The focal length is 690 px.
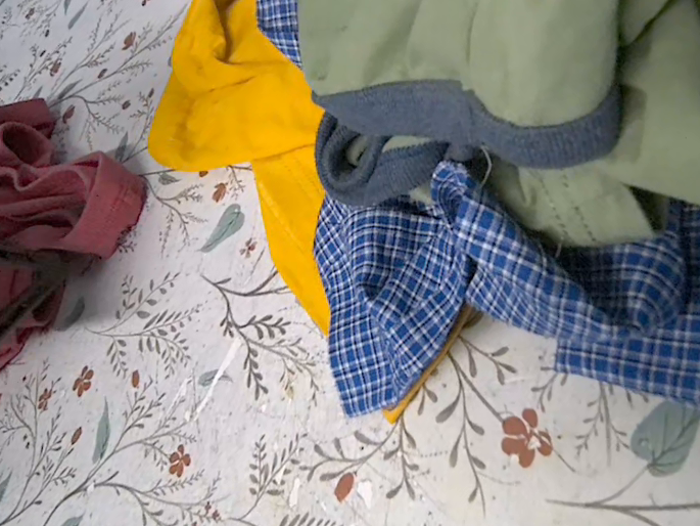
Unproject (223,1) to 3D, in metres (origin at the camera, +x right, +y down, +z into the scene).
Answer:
(-0.078, -0.154, 0.424)

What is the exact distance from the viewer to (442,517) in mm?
255

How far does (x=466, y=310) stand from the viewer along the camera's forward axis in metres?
0.270

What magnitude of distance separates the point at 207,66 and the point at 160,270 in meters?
0.115

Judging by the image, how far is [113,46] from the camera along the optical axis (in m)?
0.554

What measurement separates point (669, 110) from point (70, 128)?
0.503 meters

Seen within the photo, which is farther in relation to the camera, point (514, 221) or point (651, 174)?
point (514, 221)

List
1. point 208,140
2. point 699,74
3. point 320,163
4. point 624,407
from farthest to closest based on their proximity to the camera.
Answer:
1. point 208,140
2. point 320,163
3. point 624,407
4. point 699,74

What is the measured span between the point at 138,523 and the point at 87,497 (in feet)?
0.149

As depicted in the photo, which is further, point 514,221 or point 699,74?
point 514,221

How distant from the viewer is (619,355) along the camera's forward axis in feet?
0.658

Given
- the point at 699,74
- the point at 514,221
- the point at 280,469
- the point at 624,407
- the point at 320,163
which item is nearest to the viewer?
the point at 699,74

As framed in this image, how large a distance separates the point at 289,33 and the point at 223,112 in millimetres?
103

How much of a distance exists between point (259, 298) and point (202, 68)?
145mm

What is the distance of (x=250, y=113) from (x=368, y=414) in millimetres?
175

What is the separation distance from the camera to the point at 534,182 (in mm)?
185

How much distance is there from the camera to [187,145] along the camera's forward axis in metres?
0.420

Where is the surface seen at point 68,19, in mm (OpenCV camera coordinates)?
(-249, -207, 625)

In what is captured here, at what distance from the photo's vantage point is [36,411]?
0.439 meters

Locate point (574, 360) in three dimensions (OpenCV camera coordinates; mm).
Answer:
(70, 27, 211)

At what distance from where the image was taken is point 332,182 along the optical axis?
250 millimetres

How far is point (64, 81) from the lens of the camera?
1.926 feet

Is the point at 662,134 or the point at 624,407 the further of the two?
the point at 624,407
